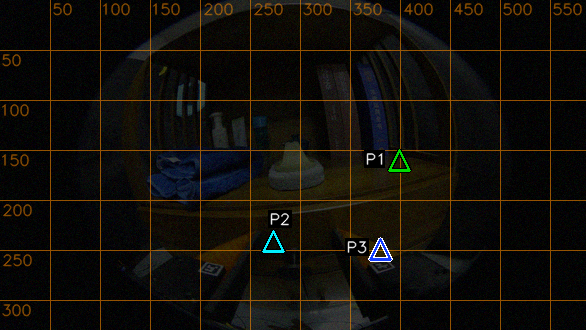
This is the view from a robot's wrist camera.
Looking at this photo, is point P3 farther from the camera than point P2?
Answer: No.
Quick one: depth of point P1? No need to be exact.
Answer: About 241 mm.
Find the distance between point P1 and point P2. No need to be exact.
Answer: About 271 mm.
